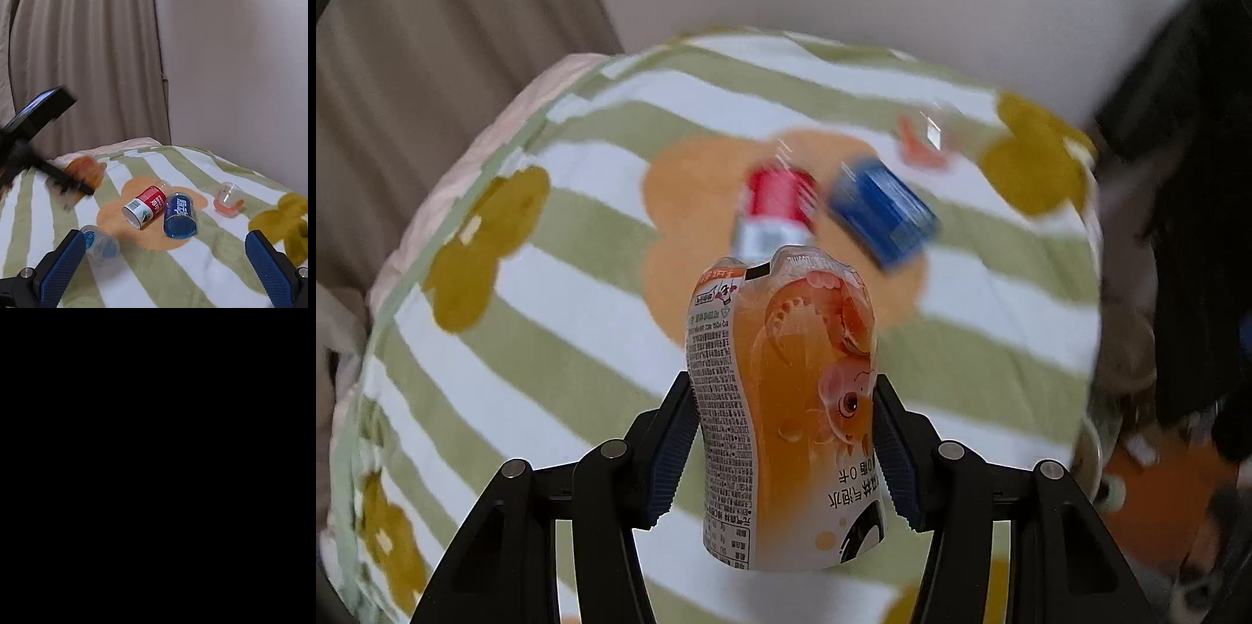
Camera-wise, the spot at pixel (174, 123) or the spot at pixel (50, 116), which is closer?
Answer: the spot at pixel (50, 116)
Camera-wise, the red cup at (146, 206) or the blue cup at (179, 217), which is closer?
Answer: the blue cup
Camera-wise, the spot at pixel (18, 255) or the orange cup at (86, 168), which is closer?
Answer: the orange cup at (86, 168)
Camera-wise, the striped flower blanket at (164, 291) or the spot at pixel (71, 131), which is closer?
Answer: the striped flower blanket at (164, 291)
